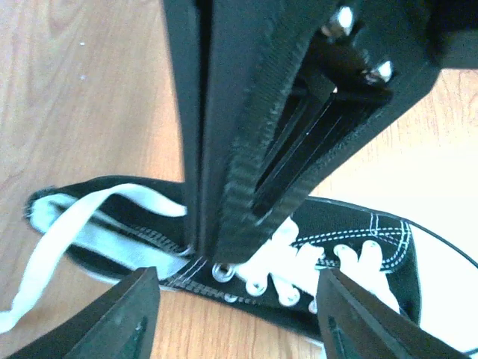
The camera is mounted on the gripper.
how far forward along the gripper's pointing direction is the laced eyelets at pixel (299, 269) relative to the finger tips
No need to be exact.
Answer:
Roughly 4 cm
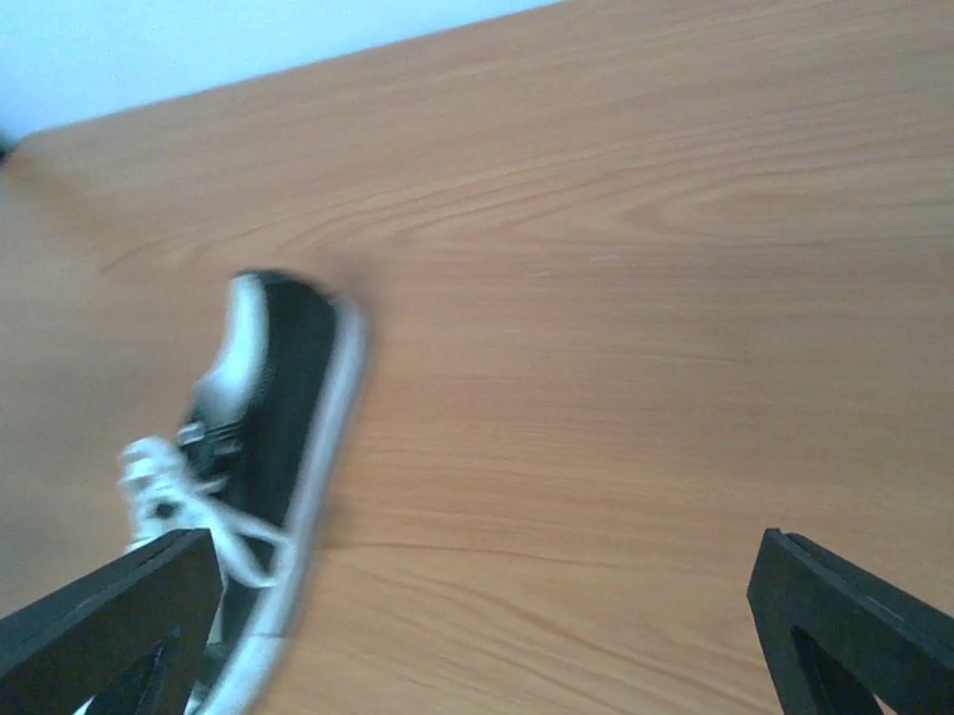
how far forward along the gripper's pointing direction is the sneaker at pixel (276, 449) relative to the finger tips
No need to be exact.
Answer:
Roughly 17 cm
